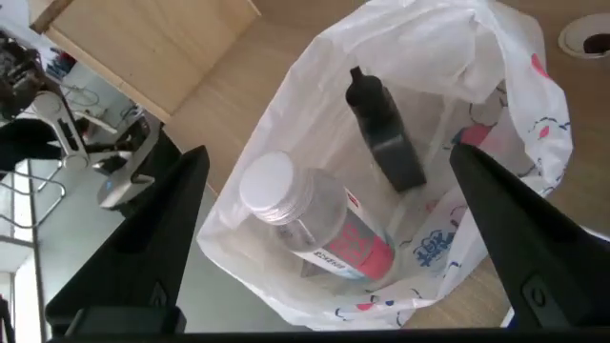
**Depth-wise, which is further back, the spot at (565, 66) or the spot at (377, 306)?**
spot at (565, 66)

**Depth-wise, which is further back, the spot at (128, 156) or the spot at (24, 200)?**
spot at (24, 200)

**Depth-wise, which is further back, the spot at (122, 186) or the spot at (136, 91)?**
spot at (122, 186)

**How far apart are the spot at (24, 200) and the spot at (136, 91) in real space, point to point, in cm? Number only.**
270.3

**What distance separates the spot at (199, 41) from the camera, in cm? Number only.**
64.0

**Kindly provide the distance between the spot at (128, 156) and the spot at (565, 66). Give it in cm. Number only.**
177.8

